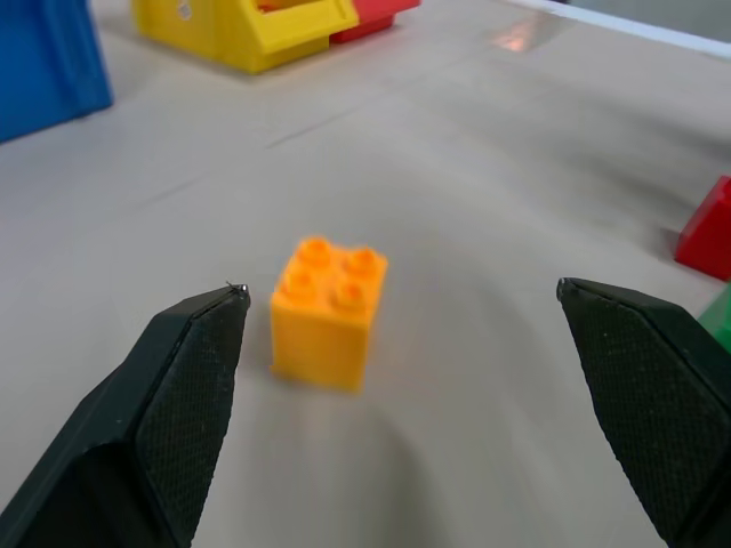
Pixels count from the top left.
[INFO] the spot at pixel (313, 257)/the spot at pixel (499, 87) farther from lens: The spot at pixel (499, 87).
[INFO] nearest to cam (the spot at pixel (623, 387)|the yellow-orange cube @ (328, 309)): The spot at pixel (623, 387).
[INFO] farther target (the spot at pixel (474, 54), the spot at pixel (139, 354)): The spot at pixel (474, 54).
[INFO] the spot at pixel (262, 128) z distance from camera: 0.27 m.
